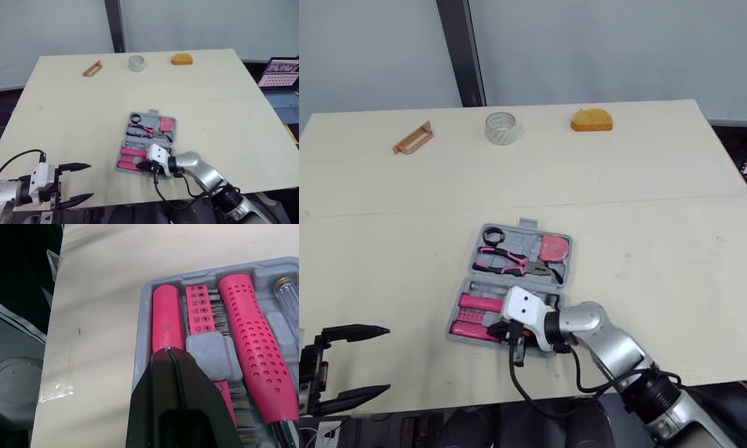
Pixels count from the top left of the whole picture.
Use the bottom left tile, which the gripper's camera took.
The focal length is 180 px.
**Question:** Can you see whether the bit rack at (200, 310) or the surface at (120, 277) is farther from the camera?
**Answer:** surface at (120, 277)

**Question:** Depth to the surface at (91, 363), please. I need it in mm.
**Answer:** 143

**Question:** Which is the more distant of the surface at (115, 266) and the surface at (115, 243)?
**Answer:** surface at (115, 243)

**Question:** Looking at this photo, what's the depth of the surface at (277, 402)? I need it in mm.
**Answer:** 87

